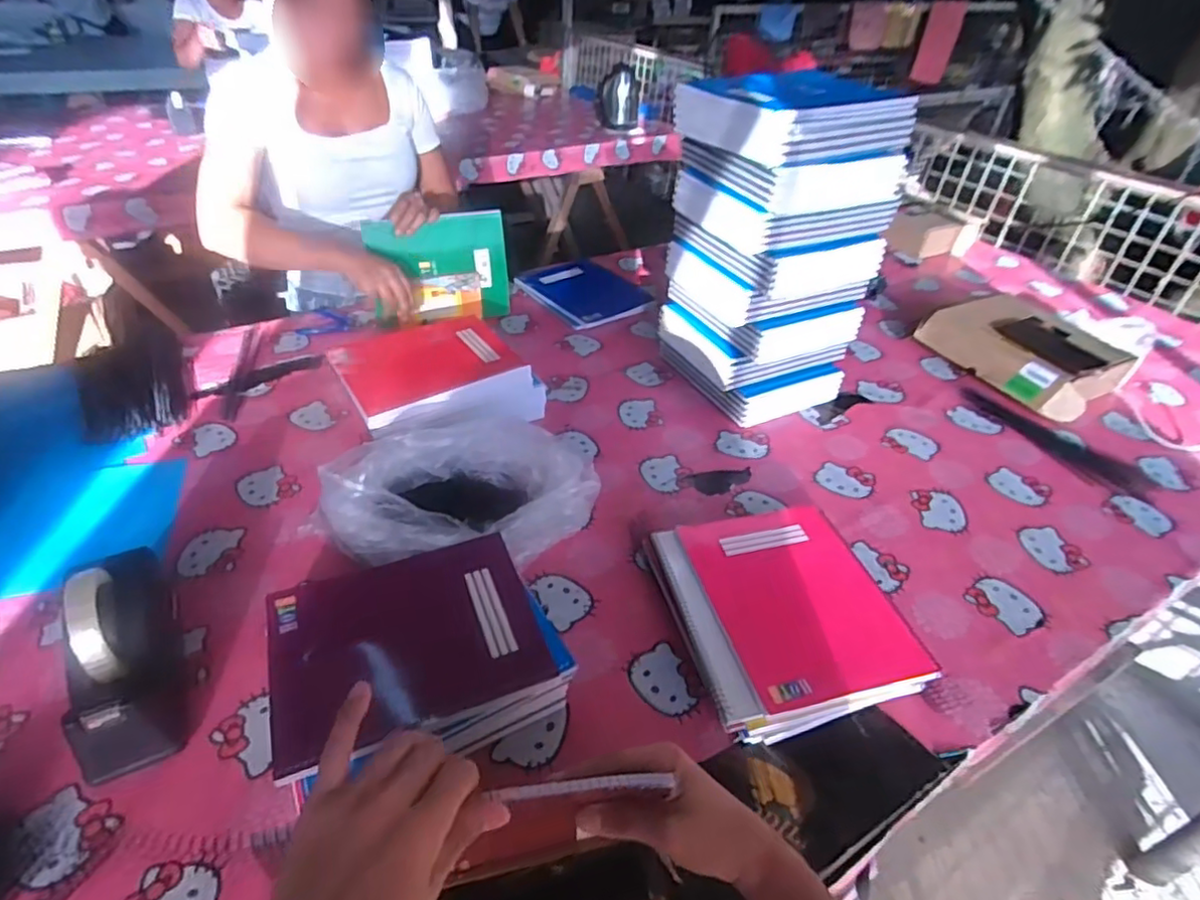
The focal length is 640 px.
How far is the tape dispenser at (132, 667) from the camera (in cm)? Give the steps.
Opposite edges: (108, 557), (131, 771)
Actual size ≈ 20.4 cm
Apparent size = sqrt((131 - 108)^2 + (771 - 557)^2) = 215 px
Distance = focal length * actual size / apparent size = 640 * 20.4 / 215 = 60.7 cm
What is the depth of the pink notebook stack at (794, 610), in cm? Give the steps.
Opposite edges: (740, 516), (832, 720)
Actual size ≈ 25.3 cm
Apparent size = sqrt((832 - 740)^2 + (720 - 516)^2) = 224 px
Distance = focal length * actual size / apparent size = 640 * 25.3 / 224 = 72.3 cm
